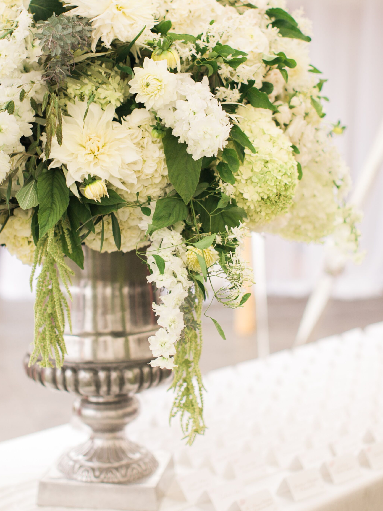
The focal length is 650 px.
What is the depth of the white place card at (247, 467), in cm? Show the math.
Endpoints: (233, 474), (265, 463)
Actual size ~ 6.0 cm
Size in the image = sqrt((265 - 233)**2 + (474 - 463)**2) = 34 px
Distance = focal length * actual size / size in the image = 650 * 6.0 / 34 = 114.7 cm
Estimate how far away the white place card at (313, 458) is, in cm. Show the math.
Endpoints: (291, 462), (331, 455)
Actual size ~ 7.4 cm
Size in the image = sqrt((331 - 291)**2 + (462 - 455)**2) = 41 px
Distance = focal length * actual size / size in the image = 650 * 7.4 / 41 = 117.3 cm
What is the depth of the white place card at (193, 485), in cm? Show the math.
Endpoints: (182, 492), (214, 476)
Actual size ~ 6.0 cm
Size in the image = sqrt((214 - 182)**2 + (492 - 476)**2) = 36 px
Distance = focal length * actual size / size in the image = 650 * 6.0 / 36 = 108.3 cm
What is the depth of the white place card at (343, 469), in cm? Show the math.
Endpoints: (323, 476), (358, 462)
Actual size ~ 6.4 cm
Size in the image = sqrt((358 - 323)**2 + (476 - 462)**2) = 38 px
Distance = focal length * actual size / size in the image = 650 * 6.4 / 38 = 109.5 cm
